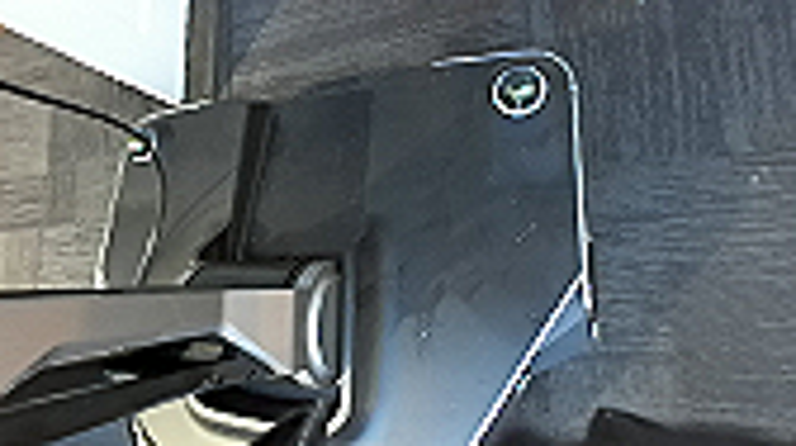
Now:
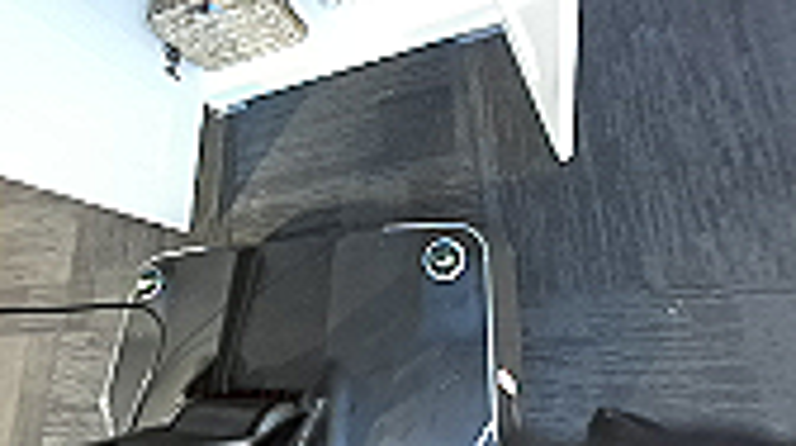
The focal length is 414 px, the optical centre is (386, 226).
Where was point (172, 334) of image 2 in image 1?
[174, 203]
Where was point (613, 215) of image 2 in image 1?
[692, 73]
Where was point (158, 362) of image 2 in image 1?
[160, 233]
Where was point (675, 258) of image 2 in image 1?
[764, 120]
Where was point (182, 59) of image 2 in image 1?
out of view
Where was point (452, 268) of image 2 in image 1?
[530, 99]
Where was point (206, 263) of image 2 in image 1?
[210, 118]
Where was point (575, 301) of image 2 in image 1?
[639, 172]
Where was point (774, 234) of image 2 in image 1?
out of view
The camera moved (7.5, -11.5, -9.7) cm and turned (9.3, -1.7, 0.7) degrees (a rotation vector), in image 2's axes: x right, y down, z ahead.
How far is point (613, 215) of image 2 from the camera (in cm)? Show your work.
In image 1: (692, 73)
Lens distortion: small
Without the rotation = (692, 73) rotated by (-9.3, 1.7, -0.7) degrees = (695, 140)
Parallax in x = 695 − 613 = 82 px
Pixels from centre = 695 − 386 = 309 px
Depth = (focal length × move right − pixels from centre × move ahead) / parallax = (414 × 7.5 − 309 × (-9.7)) / 82 = (3105 − (-2997.3)) / 82 = 6102.3 / 82 = 74.4 cm
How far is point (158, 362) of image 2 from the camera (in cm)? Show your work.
In image 1: (160, 233)
Lens distortion: small
Without the rotation = (160, 233) rotated by (-9.3, 1.7, -0.7) degrees = (173, 303)
Parallax in y = 303 − 362 = -59 px
Pixels from centre = 303 − 226 = 77 px
Depth = (focal length × move down − pixels from centre × move ahead) / parallax = (414 × (-11.5) − 77 × (-9.7)) / (-59) = (-4761 − (-746.9)) / (-59) = -4014.1 / (-59) = 68.0 cm
